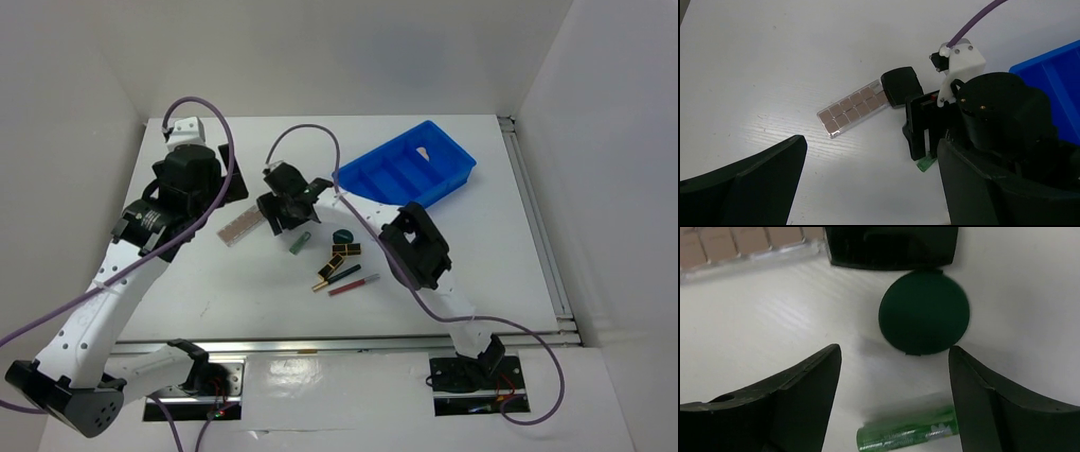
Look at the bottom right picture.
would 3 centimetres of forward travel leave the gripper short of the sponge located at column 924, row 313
no
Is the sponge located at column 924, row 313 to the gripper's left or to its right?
right
